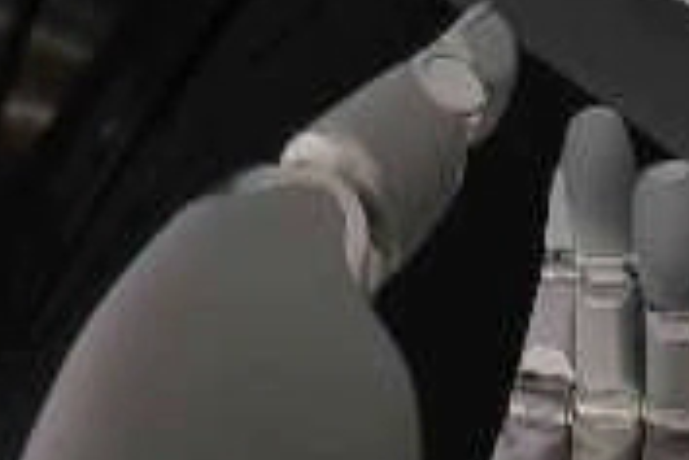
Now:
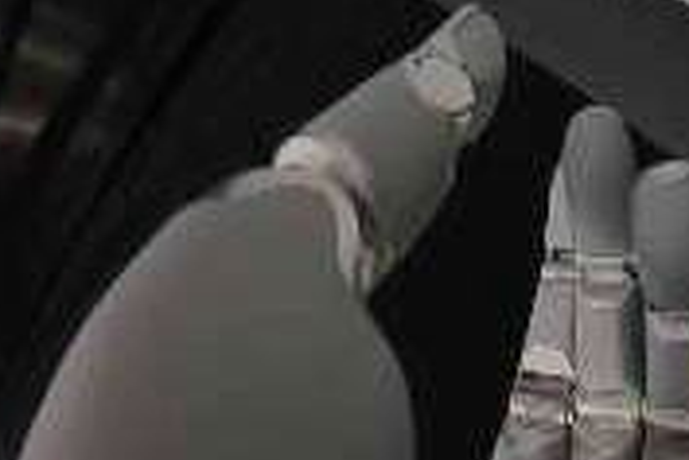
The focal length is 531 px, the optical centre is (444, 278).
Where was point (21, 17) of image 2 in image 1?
[33, 8]
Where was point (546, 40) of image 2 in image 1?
[549, 40]
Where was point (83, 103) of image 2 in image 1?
[92, 96]
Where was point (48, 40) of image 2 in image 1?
[59, 31]
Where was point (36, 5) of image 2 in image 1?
out of view
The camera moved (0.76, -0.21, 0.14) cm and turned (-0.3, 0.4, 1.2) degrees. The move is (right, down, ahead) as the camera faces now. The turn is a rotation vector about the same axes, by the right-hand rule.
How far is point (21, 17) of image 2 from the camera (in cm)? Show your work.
Match in image 1: (33, 8)
Lens distortion: too large to triangulate
Depth ≈ 80.7 cm
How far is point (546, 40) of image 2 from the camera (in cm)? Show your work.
Match in image 1: (549, 40)
Lens distortion: too large to triangulate
Depth ≈ 41.6 cm
